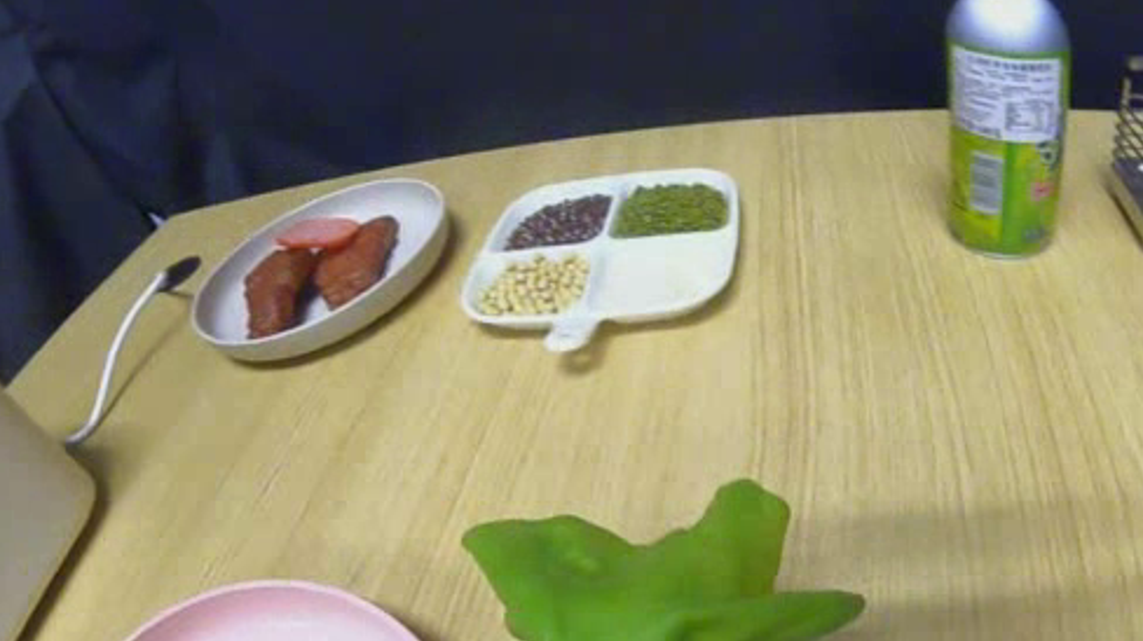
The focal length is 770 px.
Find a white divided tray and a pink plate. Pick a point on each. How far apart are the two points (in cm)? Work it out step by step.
White divided tray: at (656, 272), depth ≈ 41.9 cm
Pink plate: at (293, 635), depth ≈ 27.9 cm
Offset in the image plane ≈ 24.4 cm
Depth offset = 41.9 - 27.9 = 14.0 cm
Straight-line distance = √(offset in the image plane² + depth offset²) = √(24.4² + 14.0²) = 28.1 cm
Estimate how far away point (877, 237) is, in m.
0.422
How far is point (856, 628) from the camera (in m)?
0.251
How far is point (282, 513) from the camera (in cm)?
36.6
